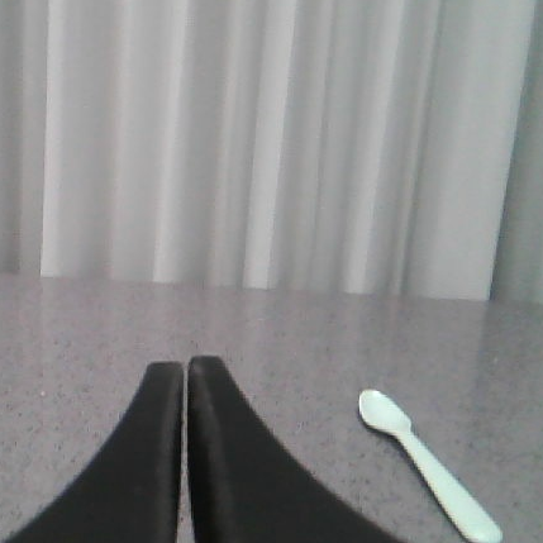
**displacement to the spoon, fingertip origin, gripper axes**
14.9 cm right, 21.4 cm down, 28.4 cm forward

